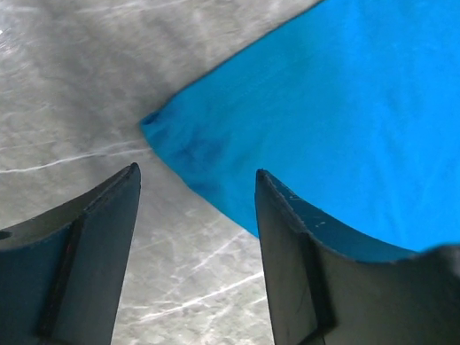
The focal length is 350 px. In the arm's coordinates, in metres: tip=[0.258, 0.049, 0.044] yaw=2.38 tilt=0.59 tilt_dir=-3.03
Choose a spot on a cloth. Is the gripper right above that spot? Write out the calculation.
Cloth: pixel (362, 101)
Where the gripper would land: (173, 142)
Error right in the image ≈ 0.120 m
Error up in the image ≈ 0.008 m
Image right, in the arm's axes = (cos(yaw), sin(yaw)) = (cos(2.38), sin(2.38)) = (-0.724, 0.690)
Image up, in the arm's axes = (-sin(yaw), cos(yaw)) = (-0.690, -0.724)
Move = error right × image right + error up × image up = 0.120 × (-0.724, 0.690) + 0.008 × (-0.690, -0.724) = (-0.092, 0.077) m
New position = tip + move = (0.258, 0.049) + (-0.092, 0.077) = (0.166, 0.126) m
Length of the move = √((-0.092)² + 0.077²) = 0.120 m
Lined up (within 0.02 m)? 0.120 ≥ 0.02, so no
